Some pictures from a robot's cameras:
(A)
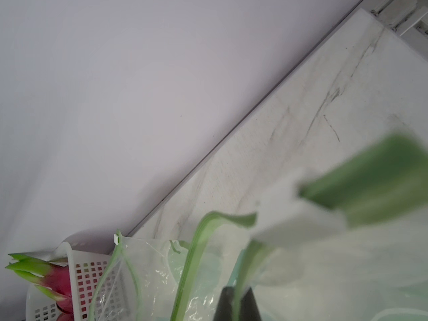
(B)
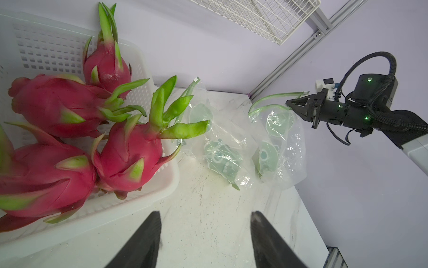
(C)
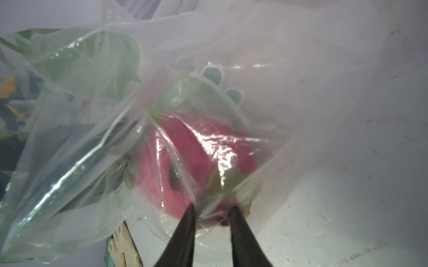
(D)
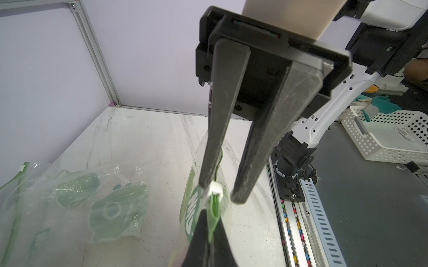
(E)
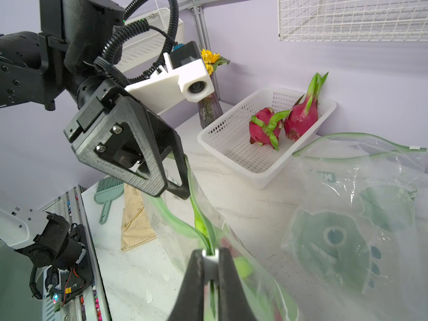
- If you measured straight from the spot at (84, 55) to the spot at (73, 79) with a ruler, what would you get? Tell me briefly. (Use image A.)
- Estimated: 2.8 centimetres.
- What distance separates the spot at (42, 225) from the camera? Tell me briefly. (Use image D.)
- 37.1 centimetres.
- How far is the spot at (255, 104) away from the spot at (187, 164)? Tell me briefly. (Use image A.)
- ~15.5 centimetres
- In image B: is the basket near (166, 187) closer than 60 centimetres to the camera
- yes
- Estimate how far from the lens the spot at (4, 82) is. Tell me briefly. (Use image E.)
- Somewhere near 17.6 centimetres.
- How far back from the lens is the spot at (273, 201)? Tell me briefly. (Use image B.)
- Somewhere near 58.7 centimetres.
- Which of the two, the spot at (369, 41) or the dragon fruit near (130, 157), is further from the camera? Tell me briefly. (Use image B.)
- I'd go with the spot at (369, 41).
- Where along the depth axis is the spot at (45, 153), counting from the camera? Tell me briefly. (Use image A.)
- It's about 28.3 centimetres away.
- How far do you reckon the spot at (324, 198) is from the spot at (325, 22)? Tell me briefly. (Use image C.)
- Straight line: 11.7 centimetres.
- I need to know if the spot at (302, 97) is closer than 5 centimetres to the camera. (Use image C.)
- no
